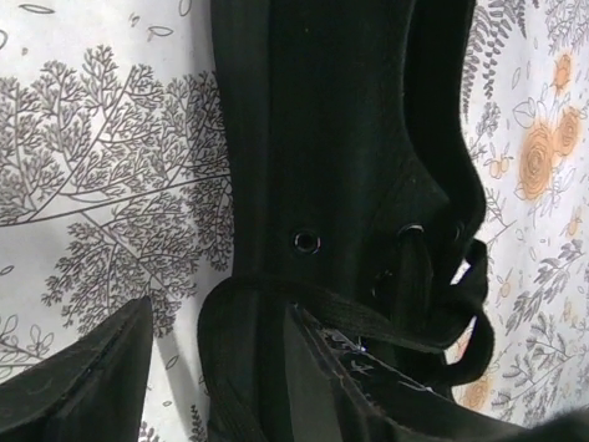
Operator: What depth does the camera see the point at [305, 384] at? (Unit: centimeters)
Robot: 10.3
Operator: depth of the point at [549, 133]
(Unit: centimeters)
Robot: 34.5
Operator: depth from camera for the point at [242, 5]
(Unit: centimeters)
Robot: 15.5
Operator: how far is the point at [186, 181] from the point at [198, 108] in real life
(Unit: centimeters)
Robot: 2.4
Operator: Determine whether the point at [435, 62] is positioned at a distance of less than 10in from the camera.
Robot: Yes.
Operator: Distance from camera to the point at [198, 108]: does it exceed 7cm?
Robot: Yes.
